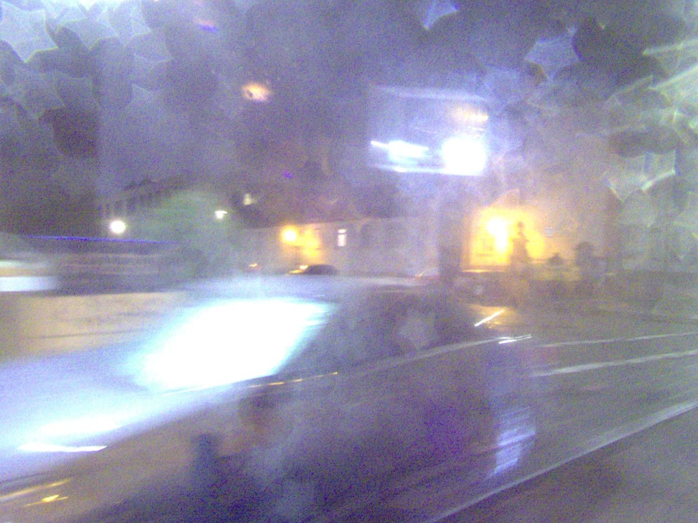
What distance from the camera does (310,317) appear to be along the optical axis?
286 cm

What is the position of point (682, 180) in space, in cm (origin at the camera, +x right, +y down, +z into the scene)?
(2265, -531, 3744)

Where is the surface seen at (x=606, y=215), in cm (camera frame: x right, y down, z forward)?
(1482, -252, 3172)

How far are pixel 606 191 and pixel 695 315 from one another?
13.6 m

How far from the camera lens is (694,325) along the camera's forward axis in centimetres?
1579

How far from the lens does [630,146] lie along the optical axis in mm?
31794

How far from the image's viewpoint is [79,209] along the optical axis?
33897 millimetres

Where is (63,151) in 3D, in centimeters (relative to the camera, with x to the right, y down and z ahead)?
(-2102, -779, 4017)

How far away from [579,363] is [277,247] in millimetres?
50844

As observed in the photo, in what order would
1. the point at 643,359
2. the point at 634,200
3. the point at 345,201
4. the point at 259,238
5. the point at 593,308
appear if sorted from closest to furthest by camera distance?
1. the point at 643,359
2. the point at 593,308
3. the point at 634,200
4. the point at 345,201
5. the point at 259,238

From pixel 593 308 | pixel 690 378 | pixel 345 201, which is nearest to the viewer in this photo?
pixel 690 378

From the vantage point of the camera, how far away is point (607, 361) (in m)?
9.17

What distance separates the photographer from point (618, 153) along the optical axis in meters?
31.4

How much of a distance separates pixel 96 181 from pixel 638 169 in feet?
124

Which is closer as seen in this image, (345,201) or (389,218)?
(389,218)

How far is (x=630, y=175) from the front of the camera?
32.0 m

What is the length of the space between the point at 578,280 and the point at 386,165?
926 inches

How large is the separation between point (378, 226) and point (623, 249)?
65.1ft

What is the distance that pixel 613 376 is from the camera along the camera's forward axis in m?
8.07

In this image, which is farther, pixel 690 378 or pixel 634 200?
pixel 634 200

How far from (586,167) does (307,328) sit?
3308 cm

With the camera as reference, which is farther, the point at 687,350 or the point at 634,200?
the point at 634,200

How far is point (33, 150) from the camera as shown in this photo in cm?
3890
